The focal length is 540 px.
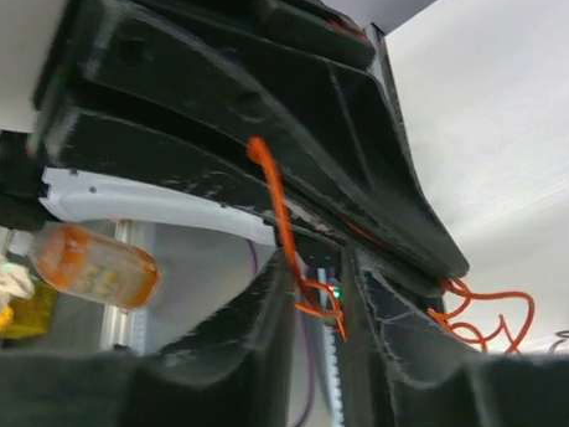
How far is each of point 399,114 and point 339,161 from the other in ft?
1.490

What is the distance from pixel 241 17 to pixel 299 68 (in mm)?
24

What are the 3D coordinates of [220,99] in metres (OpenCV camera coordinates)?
(-0.017, -0.031, 0.145)

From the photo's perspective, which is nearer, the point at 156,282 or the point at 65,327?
the point at 156,282

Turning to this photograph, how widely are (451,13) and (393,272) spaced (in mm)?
514

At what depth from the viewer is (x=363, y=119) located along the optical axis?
0.184 m

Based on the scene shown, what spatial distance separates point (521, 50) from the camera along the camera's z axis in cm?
50.0

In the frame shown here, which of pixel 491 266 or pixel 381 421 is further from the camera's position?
pixel 491 266

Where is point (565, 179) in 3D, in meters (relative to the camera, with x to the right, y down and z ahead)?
(0.234, -0.028, 0.426)

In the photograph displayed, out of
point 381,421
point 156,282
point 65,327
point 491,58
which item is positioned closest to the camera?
point 381,421

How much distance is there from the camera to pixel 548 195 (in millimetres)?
433

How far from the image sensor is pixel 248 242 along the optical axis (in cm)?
70.9

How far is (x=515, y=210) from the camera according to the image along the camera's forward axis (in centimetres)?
45.1

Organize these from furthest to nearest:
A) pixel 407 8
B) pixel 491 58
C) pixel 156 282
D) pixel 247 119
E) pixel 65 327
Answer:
1. pixel 65 327
2. pixel 156 282
3. pixel 407 8
4. pixel 491 58
5. pixel 247 119

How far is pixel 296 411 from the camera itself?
0.548m

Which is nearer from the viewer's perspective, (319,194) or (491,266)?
(319,194)

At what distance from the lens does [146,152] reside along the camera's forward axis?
0.153 m

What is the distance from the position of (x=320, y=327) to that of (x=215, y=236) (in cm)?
26.3

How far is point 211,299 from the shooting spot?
72.3 cm

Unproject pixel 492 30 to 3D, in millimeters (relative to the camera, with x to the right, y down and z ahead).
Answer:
(216, -190, 534)

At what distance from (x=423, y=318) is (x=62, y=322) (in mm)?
3103

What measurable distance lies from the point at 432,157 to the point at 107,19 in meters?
0.451

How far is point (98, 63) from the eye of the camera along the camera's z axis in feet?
0.440
